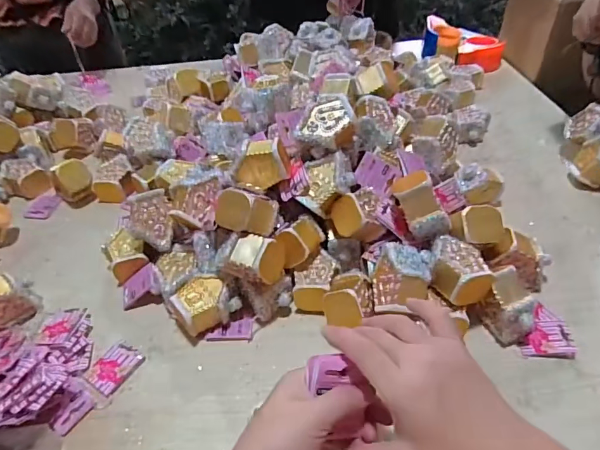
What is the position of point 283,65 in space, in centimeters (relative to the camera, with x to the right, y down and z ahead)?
(-3.0, -29.3, 75.9)

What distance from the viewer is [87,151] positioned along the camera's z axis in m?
0.831

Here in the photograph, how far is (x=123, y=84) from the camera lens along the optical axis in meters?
1.055

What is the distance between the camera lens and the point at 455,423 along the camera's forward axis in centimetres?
25.6

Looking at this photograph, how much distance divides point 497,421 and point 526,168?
611 mm

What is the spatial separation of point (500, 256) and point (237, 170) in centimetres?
35.5

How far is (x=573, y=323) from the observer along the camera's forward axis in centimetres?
51.1

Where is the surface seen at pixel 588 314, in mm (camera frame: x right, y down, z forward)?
(363, 112, 517)

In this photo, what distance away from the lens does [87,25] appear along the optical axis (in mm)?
978

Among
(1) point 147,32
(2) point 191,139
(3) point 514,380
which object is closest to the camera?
(3) point 514,380

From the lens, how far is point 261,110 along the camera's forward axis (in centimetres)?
59.9

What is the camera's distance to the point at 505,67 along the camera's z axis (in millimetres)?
996

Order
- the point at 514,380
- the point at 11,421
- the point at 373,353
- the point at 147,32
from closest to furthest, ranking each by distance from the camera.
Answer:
the point at 373,353
the point at 11,421
the point at 514,380
the point at 147,32

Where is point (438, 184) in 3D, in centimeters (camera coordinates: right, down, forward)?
(20.5, -6.1, 60.9)

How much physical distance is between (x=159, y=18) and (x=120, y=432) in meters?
2.336

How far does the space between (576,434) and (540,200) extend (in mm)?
367

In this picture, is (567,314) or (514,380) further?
(567,314)

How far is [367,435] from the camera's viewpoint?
1.021ft

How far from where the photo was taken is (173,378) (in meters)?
0.489

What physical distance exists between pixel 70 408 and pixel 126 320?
0.122 meters

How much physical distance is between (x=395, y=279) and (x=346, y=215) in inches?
4.19

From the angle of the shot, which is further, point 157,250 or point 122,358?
point 157,250

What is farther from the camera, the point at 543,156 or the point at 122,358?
the point at 543,156
